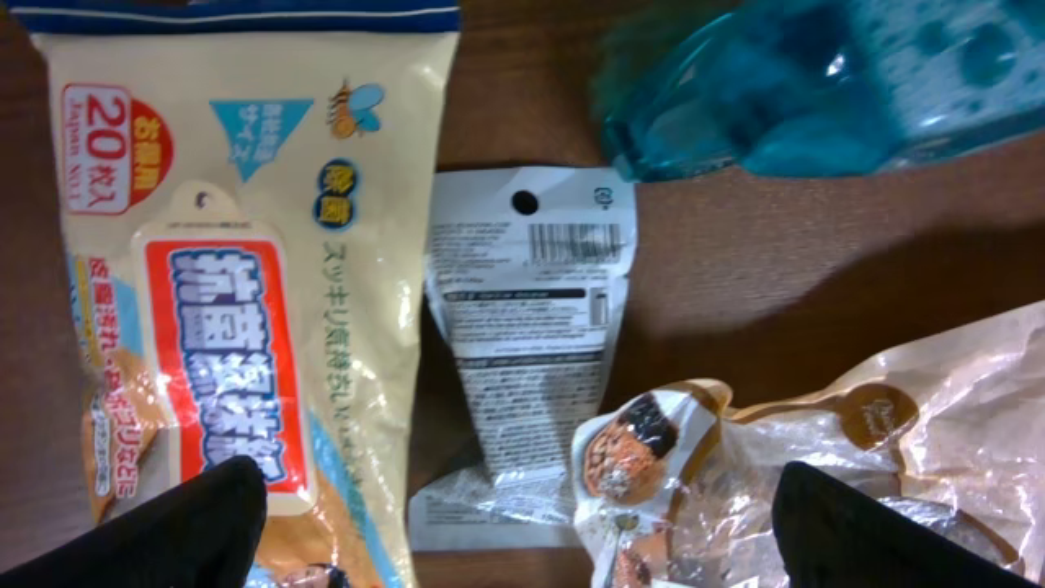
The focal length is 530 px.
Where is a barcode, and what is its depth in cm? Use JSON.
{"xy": [564, 244], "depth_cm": 17.9}
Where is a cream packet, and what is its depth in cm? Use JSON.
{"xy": [245, 115], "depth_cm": 15.7}
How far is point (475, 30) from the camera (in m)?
0.18
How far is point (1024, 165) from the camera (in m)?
0.19
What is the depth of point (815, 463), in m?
0.18
